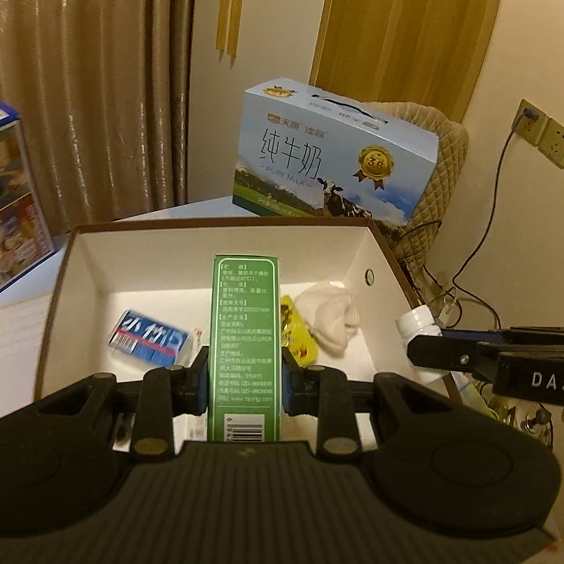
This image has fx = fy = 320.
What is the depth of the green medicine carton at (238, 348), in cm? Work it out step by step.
True span ≈ 2.9 cm
Edge pixels: (209, 348), (280, 349)
Span in the image = sqrt((280 - 209)^2 + (349 - 348)^2) = 71 px
Distance = focal length * true span / span in the image = 320 * 2.9 / 71 = 13.1 cm
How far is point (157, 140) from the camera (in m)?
1.191
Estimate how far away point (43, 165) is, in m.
1.100
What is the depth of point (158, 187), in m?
1.368
